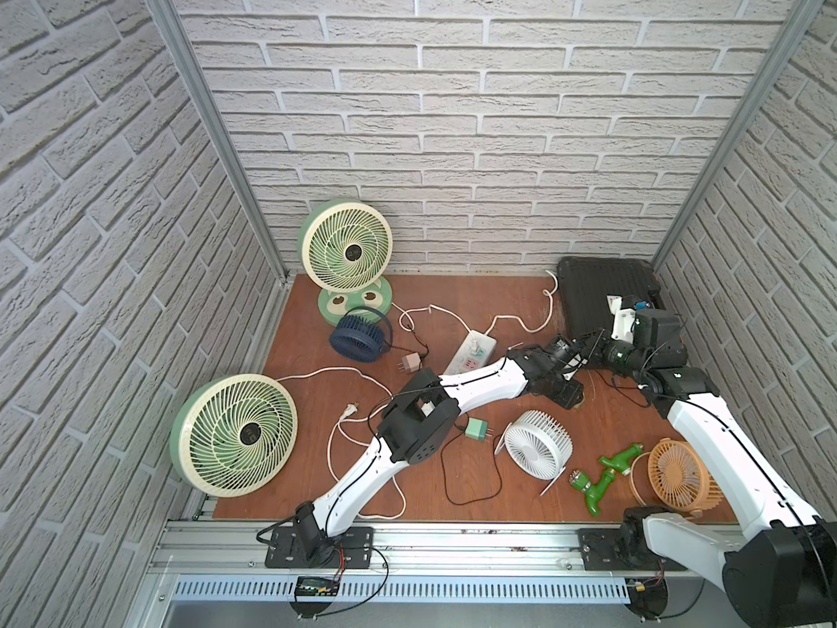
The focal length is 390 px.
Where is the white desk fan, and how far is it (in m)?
(537, 445), 0.767 m
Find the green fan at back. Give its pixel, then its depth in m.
(346, 244), 0.930 m
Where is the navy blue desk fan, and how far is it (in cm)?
(356, 337), 92.9 cm
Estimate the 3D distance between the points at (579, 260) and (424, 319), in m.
0.504
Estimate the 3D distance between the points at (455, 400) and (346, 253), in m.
0.514
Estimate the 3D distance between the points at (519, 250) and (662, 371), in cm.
68.7
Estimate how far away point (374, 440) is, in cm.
62.4
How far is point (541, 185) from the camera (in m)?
1.028
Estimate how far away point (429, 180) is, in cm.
101.6
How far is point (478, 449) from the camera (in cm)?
88.4
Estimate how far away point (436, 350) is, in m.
1.026
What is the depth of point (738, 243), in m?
0.896
